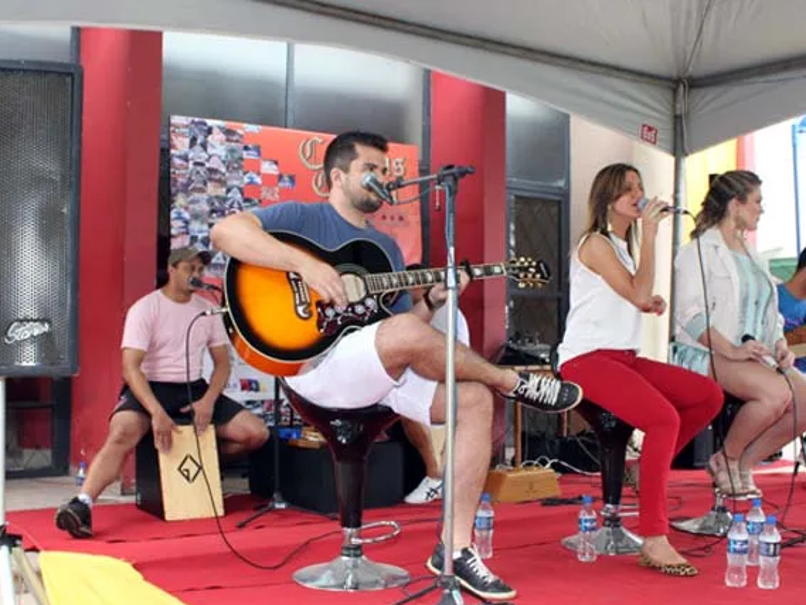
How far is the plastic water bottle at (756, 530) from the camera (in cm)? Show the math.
Opposite edges: (755, 497), (755, 565)
Physical size ≈ 24.3 cm
Size in the image = 565 - 497 = 68 px
Focal length ≈ 960 px
Depth = focal length * physical size / size in the image = 960 * 24.3 / 68 = 343.1 cm
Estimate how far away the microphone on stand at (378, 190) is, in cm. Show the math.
Opposite edges: (363, 178), (396, 202)
Physical size ≈ 11.9 cm
Size in the image = sqrt((396 - 363)^2 + (202 - 178)^2) = 41 px
Depth = focal length * physical size / size in the image = 960 * 11.9 / 41 = 278.6 cm
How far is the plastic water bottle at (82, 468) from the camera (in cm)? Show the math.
Opposite edges: (85, 449), (78, 485)
Physical size ≈ 19.7 cm
Size in the image = sqrt((85 - 78)^2 + (485 - 449)^2) = 37 px
Depth = focal length * physical size / size in the image = 960 * 19.7 / 37 = 511.1 cm
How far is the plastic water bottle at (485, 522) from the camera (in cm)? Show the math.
Opposite edges: (485, 492), (482, 558)
Physical size ≈ 24.5 cm
Size in the image = sqrt((485 - 482)^2 + (558 - 492)^2) = 66 px
Depth = focal length * physical size / size in the image = 960 * 24.5 / 66 = 356.4 cm
